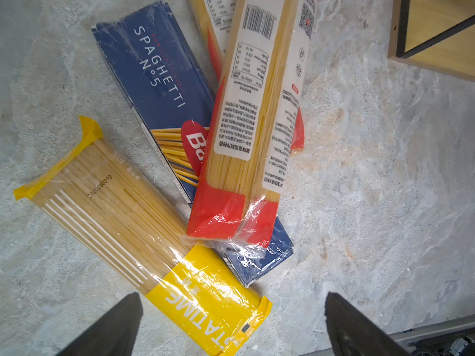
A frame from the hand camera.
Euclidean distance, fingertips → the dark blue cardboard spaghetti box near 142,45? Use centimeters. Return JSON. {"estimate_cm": 19.9}
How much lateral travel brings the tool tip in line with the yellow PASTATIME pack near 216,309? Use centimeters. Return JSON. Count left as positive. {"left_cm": 2.1}
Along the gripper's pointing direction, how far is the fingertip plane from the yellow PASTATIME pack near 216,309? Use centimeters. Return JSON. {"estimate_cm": 7.3}
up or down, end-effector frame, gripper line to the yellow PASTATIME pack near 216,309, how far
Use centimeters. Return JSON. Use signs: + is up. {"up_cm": -12.1}
